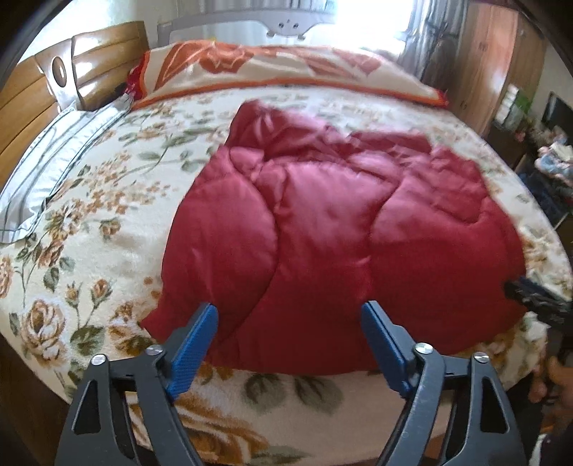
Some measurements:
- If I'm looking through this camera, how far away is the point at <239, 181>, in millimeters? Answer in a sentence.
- The camera sees the point at <239, 181> at a depth of 191 mm.
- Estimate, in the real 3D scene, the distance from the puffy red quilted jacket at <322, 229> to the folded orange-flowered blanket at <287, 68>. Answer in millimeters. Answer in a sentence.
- The 3D distance between the puffy red quilted jacket at <322, 229> and the folded orange-flowered blanket at <287, 68> comes to 1026 mm.
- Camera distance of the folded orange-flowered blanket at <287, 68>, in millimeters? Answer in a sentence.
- Along the camera's viewing axis, the folded orange-flowered blanket at <287, 68> is 812 mm out.
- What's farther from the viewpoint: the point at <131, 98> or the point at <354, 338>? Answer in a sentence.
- Of the point at <131, 98> and the point at <354, 338>, the more distant from the viewpoint is the point at <131, 98>.
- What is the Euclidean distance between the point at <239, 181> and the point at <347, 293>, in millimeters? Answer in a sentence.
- In the real scene, the point at <239, 181> and the point at <347, 293> are separated by 129 mm, point to point.
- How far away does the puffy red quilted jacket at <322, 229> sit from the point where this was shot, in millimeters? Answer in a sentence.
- The estimated depth of the puffy red quilted jacket at <322, 229> from the camera is 161 mm.
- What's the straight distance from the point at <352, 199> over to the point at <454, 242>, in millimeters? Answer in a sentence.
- Measured point to point, the point at <352, 199> and the point at <454, 242> are 100 mm apart.
